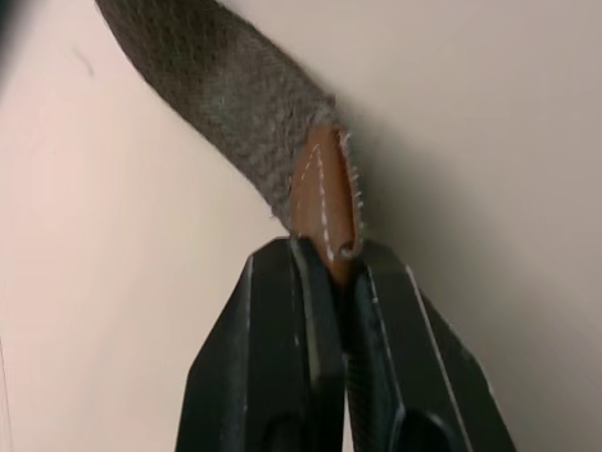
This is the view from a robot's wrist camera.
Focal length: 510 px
Input: How far from the camera would you say point (304, 188) is? Tell me briefly.
Output: From the lens, point (304, 188) is about 9.1 centimeters away.
Input: How far into the scene is point (402, 52), counting from the camera? Tell me briefly.
Output: The range from the camera to point (402, 52) is 9.9 centimeters.
Input: Point (199, 73) and point (494, 267): which one is nearer to the camera? Tell me briefly.
Output: From the camera's viewpoint, the closer of point (199, 73) and point (494, 267) is point (494, 267).
Input: Tell me the distance from the viewpoint to point (496, 172). Tell me briefly.
Output: The distance between the lens and point (496, 172) is 9.2 centimeters.
